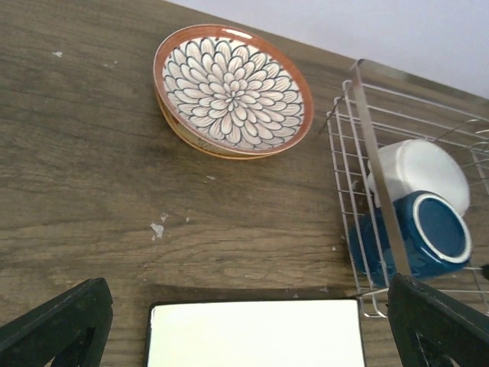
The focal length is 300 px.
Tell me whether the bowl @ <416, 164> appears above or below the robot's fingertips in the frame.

Above

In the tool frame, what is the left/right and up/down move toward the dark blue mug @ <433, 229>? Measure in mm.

Right by 177 millimeters / down by 85 millimeters

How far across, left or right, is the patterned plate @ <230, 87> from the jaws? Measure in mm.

Left by 24 millimeters

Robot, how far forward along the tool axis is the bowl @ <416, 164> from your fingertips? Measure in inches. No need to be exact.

11 inches

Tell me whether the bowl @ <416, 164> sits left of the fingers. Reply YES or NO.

NO

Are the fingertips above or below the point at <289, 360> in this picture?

Above

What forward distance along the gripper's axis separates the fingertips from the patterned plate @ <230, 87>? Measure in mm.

346 millimeters

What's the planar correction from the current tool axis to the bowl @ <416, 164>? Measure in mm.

Right by 220 millimeters / down by 66 millimeters

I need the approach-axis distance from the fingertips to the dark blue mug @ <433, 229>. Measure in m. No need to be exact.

0.17 meters

